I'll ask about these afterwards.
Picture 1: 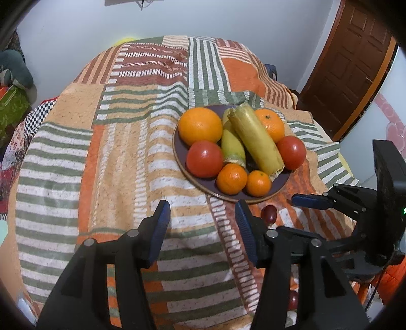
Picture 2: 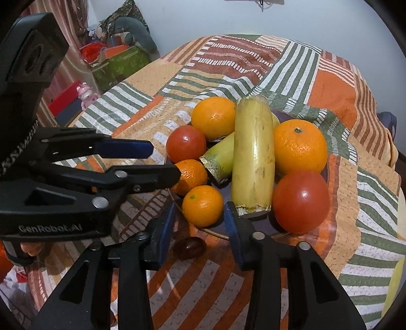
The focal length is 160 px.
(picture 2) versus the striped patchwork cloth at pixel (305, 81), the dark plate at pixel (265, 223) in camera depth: closer
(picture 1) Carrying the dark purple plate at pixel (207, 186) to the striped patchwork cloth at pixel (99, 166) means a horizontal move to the left in the frame.
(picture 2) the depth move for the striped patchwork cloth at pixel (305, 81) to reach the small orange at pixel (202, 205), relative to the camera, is closer
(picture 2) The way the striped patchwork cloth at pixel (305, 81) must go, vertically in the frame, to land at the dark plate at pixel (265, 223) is down.
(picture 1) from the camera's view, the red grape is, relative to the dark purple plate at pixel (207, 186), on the right.
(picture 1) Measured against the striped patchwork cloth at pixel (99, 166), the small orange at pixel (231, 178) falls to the right in the image.
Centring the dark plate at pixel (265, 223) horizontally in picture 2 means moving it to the left.
